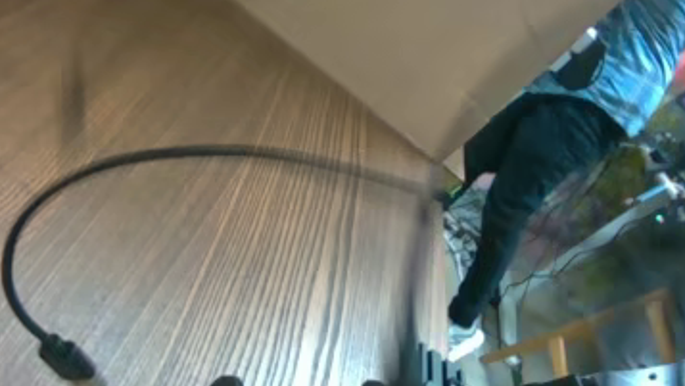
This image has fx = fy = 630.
**Which is further off, point (169, 95) or point (98, 144)? Reply in plain English.**
Seen from the camera, of point (169, 95) and point (98, 144) the further one is point (169, 95).

**Which is further off, point (409, 64) or the plug @ (68, 358)? Reply in plain English.**
Seen from the camera, of point (409, 64) and the plug @ (68, 358) the further one is point (409, 64).

**Which is further off, point (403, 289) or point (428, 235)? Reply in plain English.**
Seen from the camera, of point (403, 289) and point (428, 235) the further one is point (428, 235).

**Quick one: depth of point (265, 37)? I need it in cm. Reply in plain English.**
Along the camera's viewing axis, point (265, 37) is 82.3 cm out.

**i need the depth for point (344, 169)
I need it in cm. Reply in plain English.**
The depth of point (344, 169) is 75.2 cm.

**I want to know how far the plug @ (68, 358) is from point (428, 235). I need it in cm. Reply in plain English.**
The plug @ (68, 358) and point (428, 235) are 49.9 cm apart.

